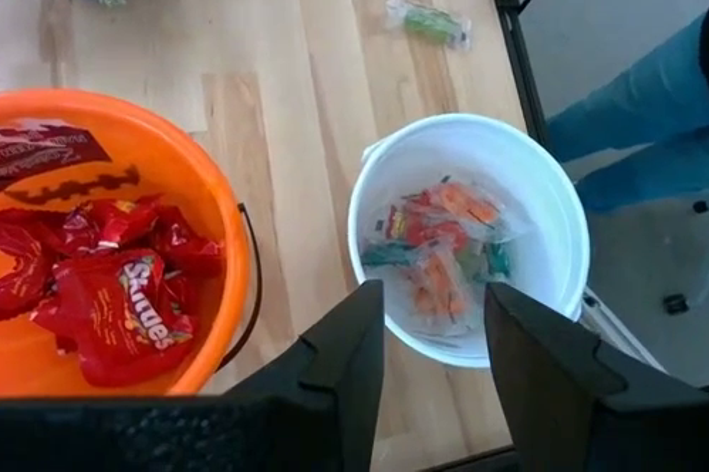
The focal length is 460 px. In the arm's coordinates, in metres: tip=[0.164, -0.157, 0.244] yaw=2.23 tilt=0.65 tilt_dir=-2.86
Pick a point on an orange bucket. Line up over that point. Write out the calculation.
Orange bucket: at (121, 154)
Where the gripper would land: (320, 325)
Offset right in the image ≈ -0.122 m
Offset up in the image ≈ 0.089 m
Image right, in the arm's axes = (cos(yaw), sin(yaw)) = (cos(2.23), sin(2.23)) = (-0.612, 0.790)
Image up, in the arm's axes = (-sin(yaw), cos(yaw)) = (-0.790, -0.612)
Move = offset right × image right + offset up × image up = -0.122 × (-0.612, 0.790) + 0.089 × (-0.790, -0.612) = (0.004, -0.151) m
Target = tip + move = (0.164, -0.157) + (0.004, -0.151) = (0.168, -0.308) m
Length of the move = √(0.004² + (-0.151)²) = 0.151 m
Lined up before the move (within 0.02 m)? 0.151 ≥ 0.02, so no
